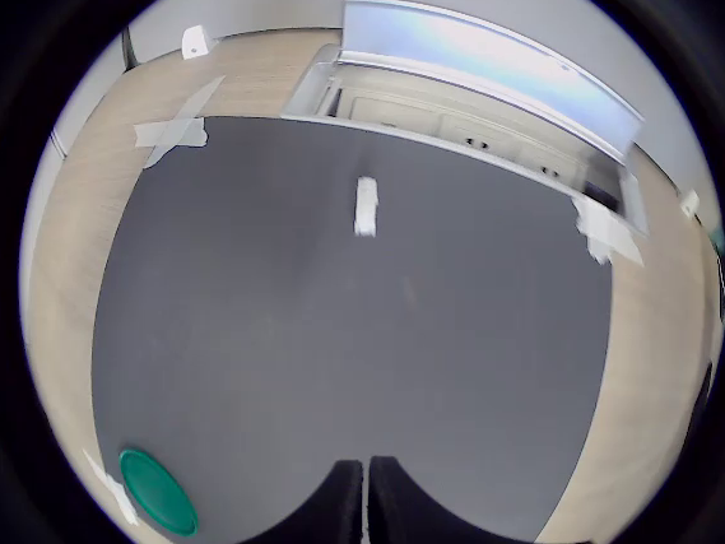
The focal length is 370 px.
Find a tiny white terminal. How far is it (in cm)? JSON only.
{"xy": [367, 207], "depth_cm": 20.2}
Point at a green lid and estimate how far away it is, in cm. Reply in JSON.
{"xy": [158, 491], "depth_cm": 15.3}
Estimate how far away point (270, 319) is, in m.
0.198
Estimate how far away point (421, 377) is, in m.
0.194
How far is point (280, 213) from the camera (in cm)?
21.5
